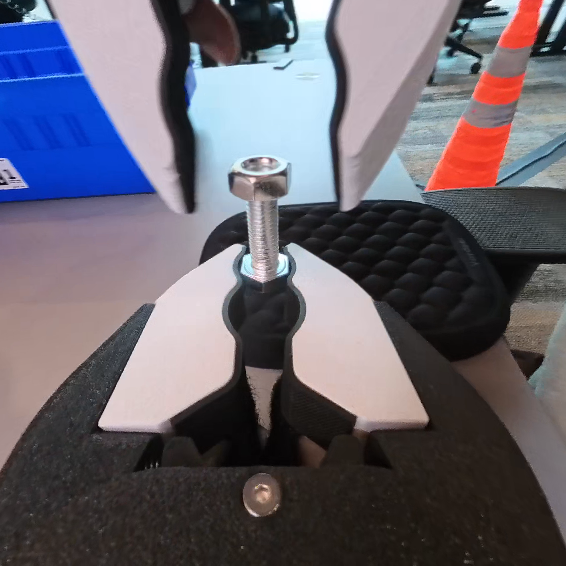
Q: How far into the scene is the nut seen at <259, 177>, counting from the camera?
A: ~3.3 inches
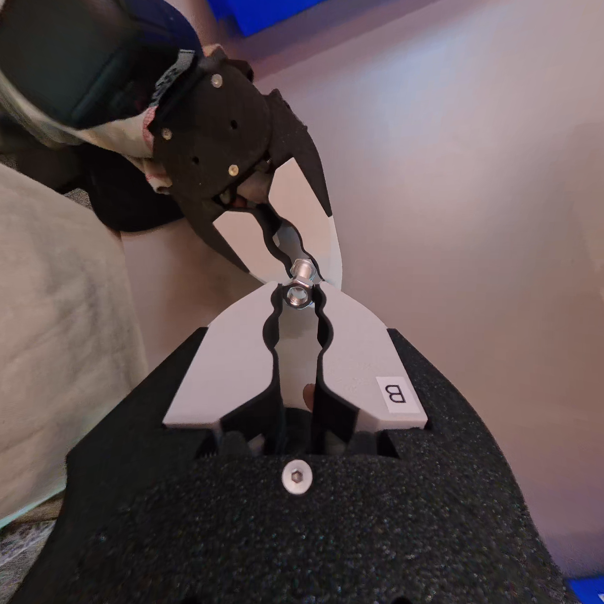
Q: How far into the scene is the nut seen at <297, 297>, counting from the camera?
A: ~5.4 inches
